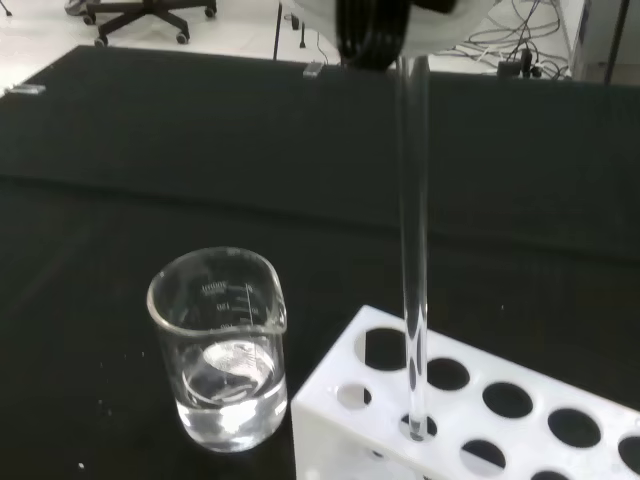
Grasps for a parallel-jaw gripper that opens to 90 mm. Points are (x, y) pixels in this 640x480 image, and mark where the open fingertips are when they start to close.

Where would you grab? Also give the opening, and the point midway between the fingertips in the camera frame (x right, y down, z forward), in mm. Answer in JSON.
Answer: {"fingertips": [[136, 345], [301, 311]], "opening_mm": 89, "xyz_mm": [-55, 47, 332]}

